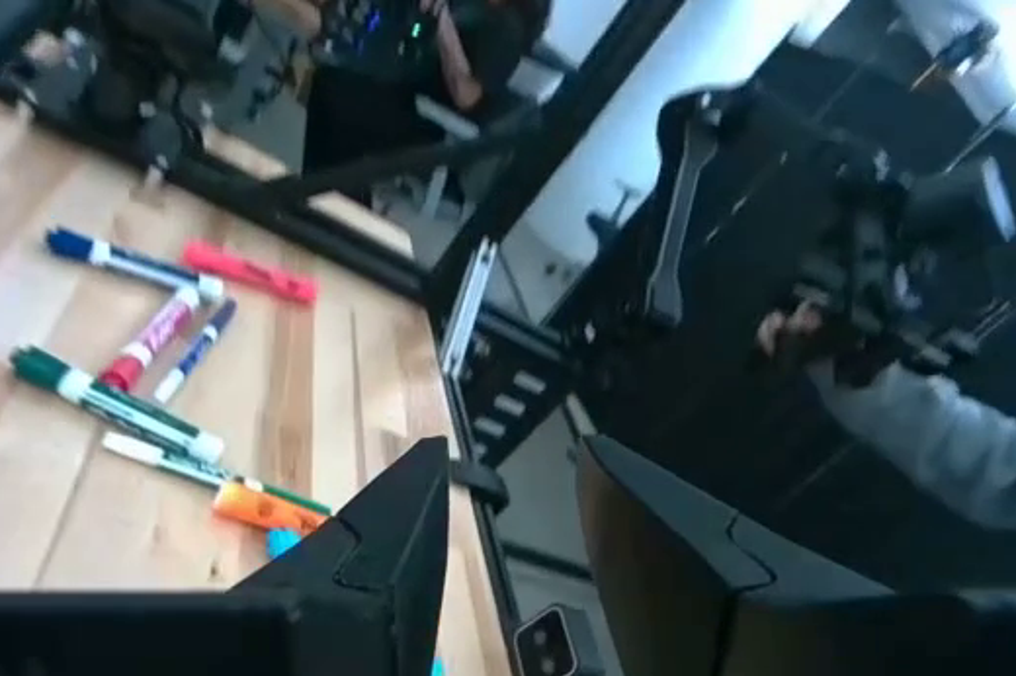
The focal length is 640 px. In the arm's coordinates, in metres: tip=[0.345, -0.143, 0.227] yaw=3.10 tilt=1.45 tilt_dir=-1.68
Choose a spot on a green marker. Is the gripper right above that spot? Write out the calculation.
Green marker: pixel (42, 370)
Going straight down, the gripper lands: below the image
Offset right in the image ≈ -0.151 m
Offset up in the image ≈ 0.212 m
Image right, in the arm's axes = (cos(yaw), sin(yaw)) = (cos(3.10), sin(3.10)) = (-0.999, 0.042)
Image up, in the arm's axes = (-sin(yaw), cos(yaw)) = (-0.042, -0.999)
Move = offset right × image right + offset up × image up = -0.151 × (-0.999, 0.042) + 0.212 × (-0.042, -0.999) = (0.142, -0.218) m
New position = tip + move = (0.345, -0.143) + (0.142, -0.218) = (0.487, -0.361) m
Length of the move = √(0.142² + (-0.218)²) = 0.260 m
Lined up (within 0.02 m)? 0.260 ≥ 0.02, so no
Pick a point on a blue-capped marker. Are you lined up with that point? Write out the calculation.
Blue-capped marker: pixel (73, 245)
Going straight down, the gripper lands: below the image
Offset right in the image ≈ -0.202 m
Offset up in the image ≈ 0.329 m
Image right, in the arm's axes = (cos(yaw), sin(yaw)) = (cos(3.10), sin(3.10)) = (-0.999, 0.042)
Image up, in the arm's axes = (-sin(yaw), cos(yaw)) = (-0.042, -0.999)
Move = offset right × image right + offset up × image up = -0.202 × (-0.999, 0.042) + 0.329 × (-0.042, -0.999) = (0.188, -0.337) m
New position = tip + move = (0.345, -0.143) + (0.188, -0.337) = (0.533, -0.480) m
Length of the move = √(0.188² + (-0.337)²) = 0.386 m
Lined up (within 0.02 m)? 0.386 ≥ 0.02, so no
